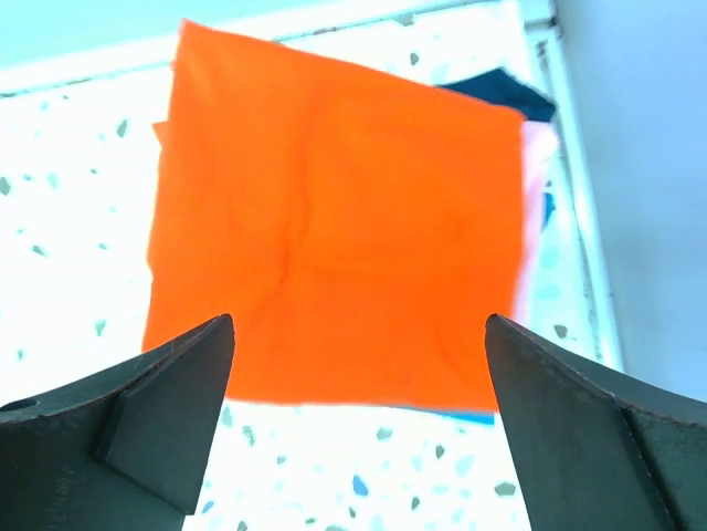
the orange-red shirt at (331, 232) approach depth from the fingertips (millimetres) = 101
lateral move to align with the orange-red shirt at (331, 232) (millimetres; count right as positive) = -17
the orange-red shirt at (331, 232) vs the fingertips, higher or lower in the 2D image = higher
